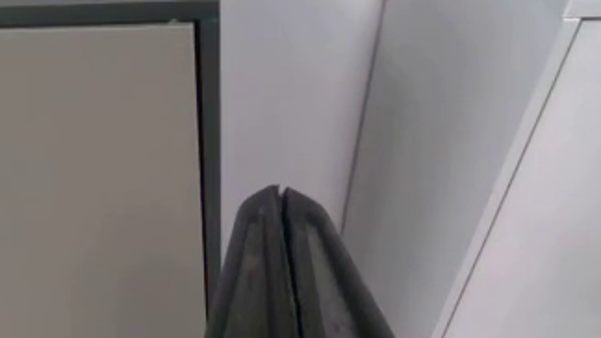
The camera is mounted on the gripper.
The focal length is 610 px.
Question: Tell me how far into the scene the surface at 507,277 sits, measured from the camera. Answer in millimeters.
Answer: 523 millimeters

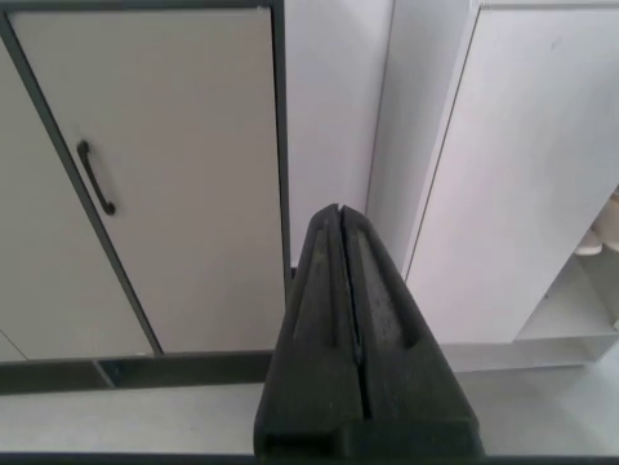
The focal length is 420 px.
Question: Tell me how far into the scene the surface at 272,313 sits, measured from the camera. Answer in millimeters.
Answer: 781 millimeters

